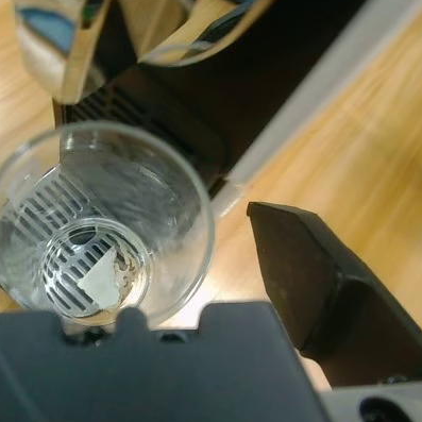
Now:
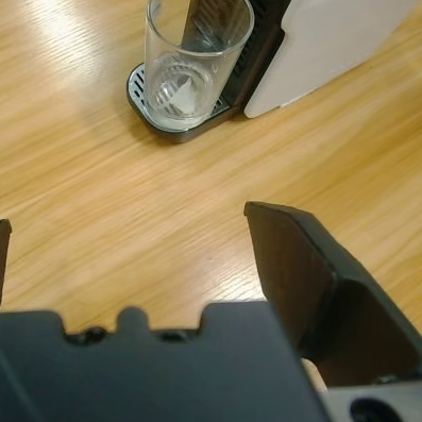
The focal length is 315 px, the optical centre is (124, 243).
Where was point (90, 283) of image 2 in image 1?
out of view
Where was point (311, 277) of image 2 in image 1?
on the gripper
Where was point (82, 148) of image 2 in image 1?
out of view
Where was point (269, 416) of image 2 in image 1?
on the gripper
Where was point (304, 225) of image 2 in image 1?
on the gripper
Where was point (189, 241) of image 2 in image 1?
out of view
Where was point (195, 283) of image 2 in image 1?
out of view
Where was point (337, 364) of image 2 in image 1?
on the gripper
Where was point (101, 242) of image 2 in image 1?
out of view
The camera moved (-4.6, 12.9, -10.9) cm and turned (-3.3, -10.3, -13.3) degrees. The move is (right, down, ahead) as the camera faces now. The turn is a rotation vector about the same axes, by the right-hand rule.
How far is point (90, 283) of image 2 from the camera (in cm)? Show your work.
In image 1: out of view, so can't triangulate
Depth ~ 26.8 cm
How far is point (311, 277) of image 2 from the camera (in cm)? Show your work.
In image 1: it moves with the camera, so can't triangulate
Depth ~ 8.3 cm
